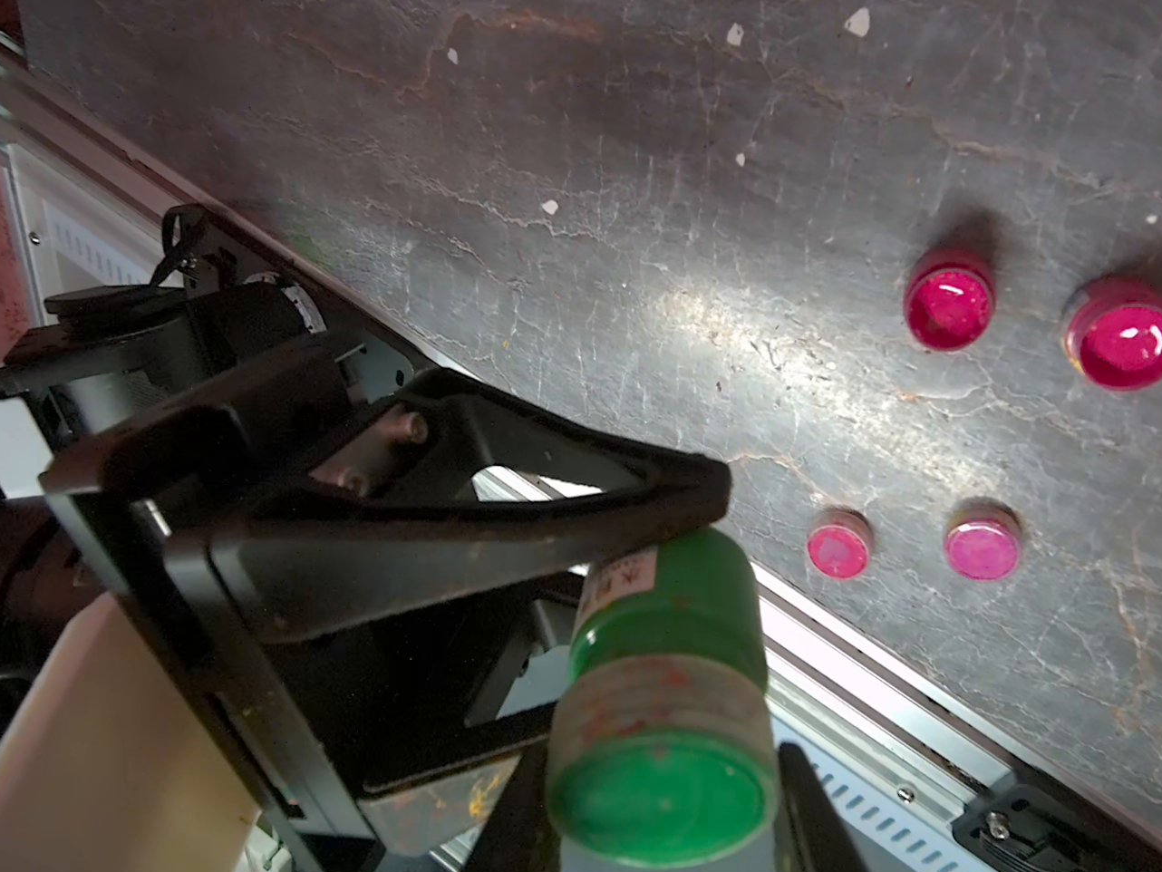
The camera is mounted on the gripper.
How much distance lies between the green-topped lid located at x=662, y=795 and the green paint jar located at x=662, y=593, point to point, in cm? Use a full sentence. Measured in 3D, the distance from the green-topped lid located at x=662, y=795 to the green paint jar located at x=662, y=593 is 2.6 centimeters.
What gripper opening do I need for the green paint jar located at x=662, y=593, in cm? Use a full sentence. A gripper closing on the green paint jar located at x=662, y=593 needs an opening of about 3.0 centimeters.
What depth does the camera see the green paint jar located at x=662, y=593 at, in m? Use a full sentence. The green paint jar located at x=662, y=593 is at a depth of 0.096 meters.
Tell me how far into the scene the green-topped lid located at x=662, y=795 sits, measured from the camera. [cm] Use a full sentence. The distance from the camera to the green-topped lid located at x=662, y=795 is 8.2 centimeters.
